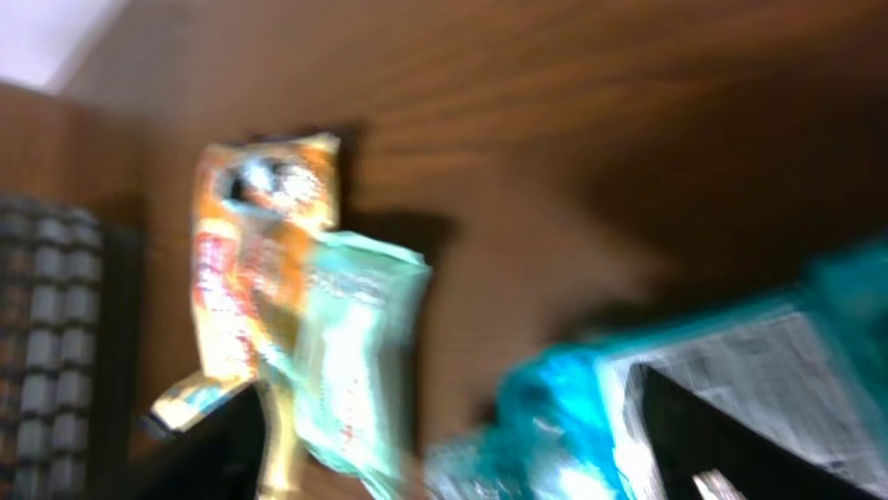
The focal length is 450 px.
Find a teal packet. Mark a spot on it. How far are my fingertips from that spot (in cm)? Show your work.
Where the fingertips would meet: at (439, 413), depth ≈ 9.5 cm
Teal packet: at (368, 275), depth ≈ 19.5 cm
Ahead = object depth - fingertip depth = 19.5 - 9.5 = 10.0 cm
Right of the fingertips ≈ -3.1 cm
Down from the fingertips ≈ -2.3 cm
Total distance = √(ahead² + right² + down²) = √(10.0² + (-3.1)² + (-2.3)²) = 10.7 cm
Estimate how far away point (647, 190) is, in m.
0.163
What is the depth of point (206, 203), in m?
0.269
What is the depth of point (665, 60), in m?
0.162
